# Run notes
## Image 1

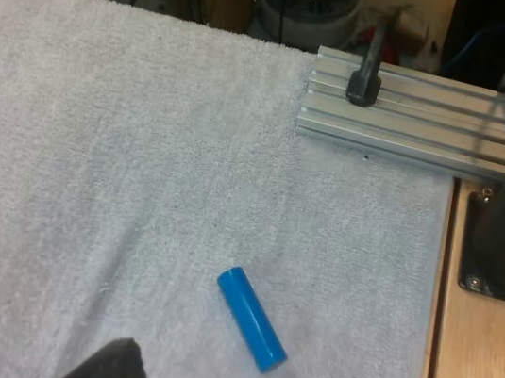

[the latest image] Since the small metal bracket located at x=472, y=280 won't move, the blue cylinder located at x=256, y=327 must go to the right in the image to meet it.
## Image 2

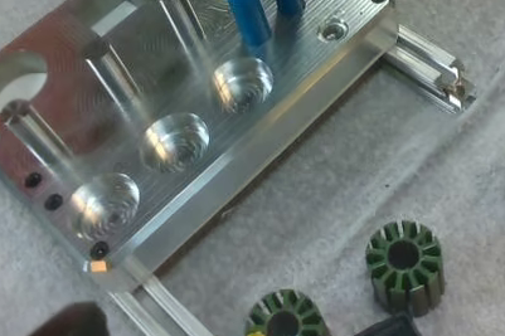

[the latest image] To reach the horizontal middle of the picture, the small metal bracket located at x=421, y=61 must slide left.
